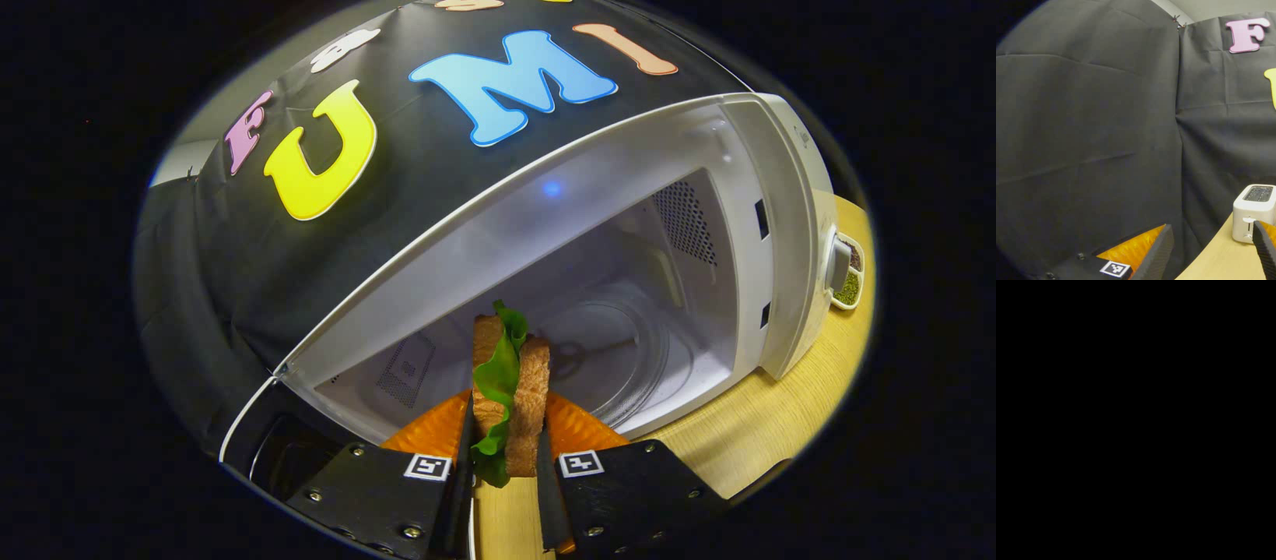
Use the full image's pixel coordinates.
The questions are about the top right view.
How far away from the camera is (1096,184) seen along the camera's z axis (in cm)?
59.5

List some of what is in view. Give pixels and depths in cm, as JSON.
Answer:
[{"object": "white toaster", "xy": [1255, 212], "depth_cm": 34.1}]

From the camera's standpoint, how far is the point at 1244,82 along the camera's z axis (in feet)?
2.255

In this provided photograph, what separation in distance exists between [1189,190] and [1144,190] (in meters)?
0.355

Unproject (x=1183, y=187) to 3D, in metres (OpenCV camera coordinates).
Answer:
(0.266, 0.318, 0.927)

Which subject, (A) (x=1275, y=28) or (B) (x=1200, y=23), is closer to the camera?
(A) (x=1275, y=28)

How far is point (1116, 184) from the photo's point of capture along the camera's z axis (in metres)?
0.644

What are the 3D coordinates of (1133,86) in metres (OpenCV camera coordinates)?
(-0.032, -0.270, 0.745)

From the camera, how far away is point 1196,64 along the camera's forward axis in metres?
0.903

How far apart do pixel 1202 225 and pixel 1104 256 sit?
1020 mm

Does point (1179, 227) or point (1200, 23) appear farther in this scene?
point (1200, 23)

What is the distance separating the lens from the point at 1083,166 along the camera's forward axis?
579mm

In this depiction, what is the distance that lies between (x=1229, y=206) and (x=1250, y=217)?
17.16 inches

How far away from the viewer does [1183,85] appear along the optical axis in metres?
0.940

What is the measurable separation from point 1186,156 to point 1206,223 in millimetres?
492

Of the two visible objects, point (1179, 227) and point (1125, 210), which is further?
point (1179, 227)

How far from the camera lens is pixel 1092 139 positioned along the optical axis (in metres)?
0.611

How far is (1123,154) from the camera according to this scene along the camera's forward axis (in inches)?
26.93
